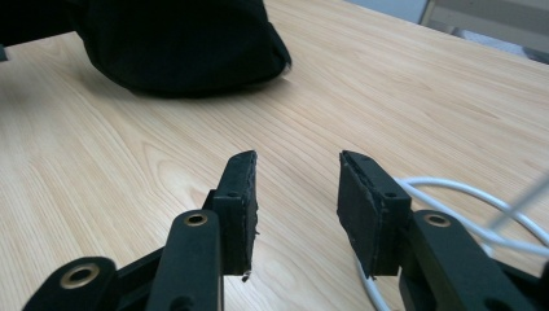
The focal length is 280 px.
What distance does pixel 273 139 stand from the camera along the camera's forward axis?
0.252 m

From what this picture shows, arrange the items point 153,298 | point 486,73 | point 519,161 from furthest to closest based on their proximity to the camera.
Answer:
point 486,73
point 519,161
point 153,298

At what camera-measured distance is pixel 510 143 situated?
0.856 ft

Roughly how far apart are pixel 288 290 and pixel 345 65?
0.286 metres

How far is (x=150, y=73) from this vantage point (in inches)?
10.76

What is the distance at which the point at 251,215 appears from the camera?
0.274ft

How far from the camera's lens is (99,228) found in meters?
0.183

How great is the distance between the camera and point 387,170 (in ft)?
0.754

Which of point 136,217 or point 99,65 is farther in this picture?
point 99,65

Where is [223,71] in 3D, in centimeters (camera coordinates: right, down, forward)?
(-5.0, -8.3, 28.0)

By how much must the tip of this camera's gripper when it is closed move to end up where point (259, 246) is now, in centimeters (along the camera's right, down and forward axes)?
(-1.8, 5.2, 6.6)

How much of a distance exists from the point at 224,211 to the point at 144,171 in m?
0.171

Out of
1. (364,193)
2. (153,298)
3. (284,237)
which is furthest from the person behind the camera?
(284,237)

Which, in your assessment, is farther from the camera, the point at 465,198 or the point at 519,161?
the point at 519,161

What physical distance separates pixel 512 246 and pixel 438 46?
1.083ft

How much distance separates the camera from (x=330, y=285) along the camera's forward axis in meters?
0.163

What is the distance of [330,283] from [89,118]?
254 millimetres

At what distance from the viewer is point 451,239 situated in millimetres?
61

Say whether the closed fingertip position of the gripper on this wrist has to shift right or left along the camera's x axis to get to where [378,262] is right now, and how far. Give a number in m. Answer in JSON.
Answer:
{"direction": "right", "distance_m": 0.020}

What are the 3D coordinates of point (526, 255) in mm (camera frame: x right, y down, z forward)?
(163, 65, 181)

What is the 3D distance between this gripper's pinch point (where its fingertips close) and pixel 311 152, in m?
0.131

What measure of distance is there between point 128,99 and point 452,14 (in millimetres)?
1398

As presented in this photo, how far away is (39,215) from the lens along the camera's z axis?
0.617 feet

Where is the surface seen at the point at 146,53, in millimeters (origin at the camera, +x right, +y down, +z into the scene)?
(-122, -97, 268)

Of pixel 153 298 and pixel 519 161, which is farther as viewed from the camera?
pixel 519 161

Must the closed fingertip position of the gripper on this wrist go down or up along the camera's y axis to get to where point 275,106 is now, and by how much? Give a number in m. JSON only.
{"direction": "up", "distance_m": 0.055}

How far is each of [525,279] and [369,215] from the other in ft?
0.112
